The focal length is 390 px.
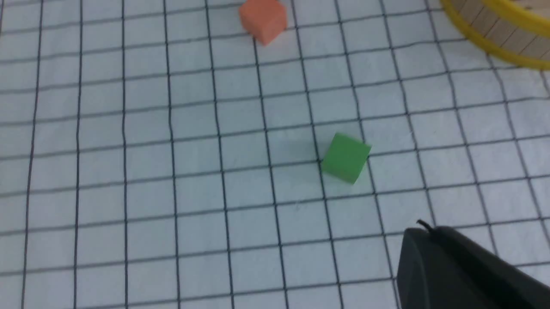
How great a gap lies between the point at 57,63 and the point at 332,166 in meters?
0.32

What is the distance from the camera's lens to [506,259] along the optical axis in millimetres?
344

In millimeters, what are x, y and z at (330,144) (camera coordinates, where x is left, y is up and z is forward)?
(-52, 15, 384)

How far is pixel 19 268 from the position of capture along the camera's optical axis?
1.188ft

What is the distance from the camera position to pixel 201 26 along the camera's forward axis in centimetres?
43.6

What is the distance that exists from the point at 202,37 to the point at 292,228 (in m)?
0.23

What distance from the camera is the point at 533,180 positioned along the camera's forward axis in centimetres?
36.6

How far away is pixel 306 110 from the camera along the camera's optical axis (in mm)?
398

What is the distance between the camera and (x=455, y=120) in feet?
1.27

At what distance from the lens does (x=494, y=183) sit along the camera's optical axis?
0.37m

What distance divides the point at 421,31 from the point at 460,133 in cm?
12.0

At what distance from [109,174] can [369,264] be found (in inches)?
10.37

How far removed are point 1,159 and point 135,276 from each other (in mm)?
191

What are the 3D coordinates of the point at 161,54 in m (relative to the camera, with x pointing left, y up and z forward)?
(0.127, 0.116, 0.427)

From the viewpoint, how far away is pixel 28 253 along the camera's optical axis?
14.40 inches

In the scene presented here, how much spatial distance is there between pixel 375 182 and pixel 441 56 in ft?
0.51

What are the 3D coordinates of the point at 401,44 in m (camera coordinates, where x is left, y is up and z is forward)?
(-0.132, 0.123, 0.417)

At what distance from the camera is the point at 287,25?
42.9 cm
